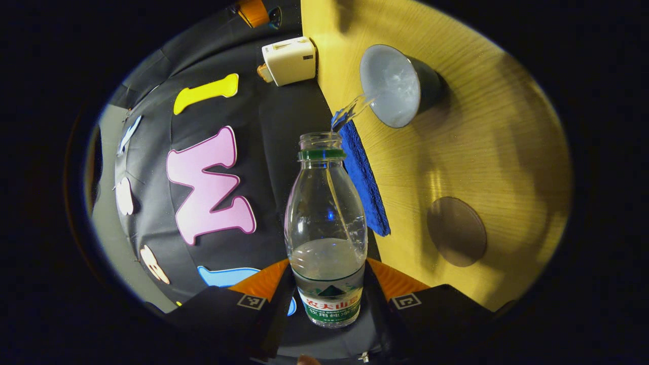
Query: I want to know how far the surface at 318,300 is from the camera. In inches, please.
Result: 3.5
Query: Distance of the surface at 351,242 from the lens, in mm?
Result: 92
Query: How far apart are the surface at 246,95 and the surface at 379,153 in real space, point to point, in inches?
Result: 18.6
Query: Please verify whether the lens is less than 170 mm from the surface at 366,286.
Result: Yep
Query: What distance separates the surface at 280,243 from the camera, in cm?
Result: 39.3
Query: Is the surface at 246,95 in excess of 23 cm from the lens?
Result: Yep
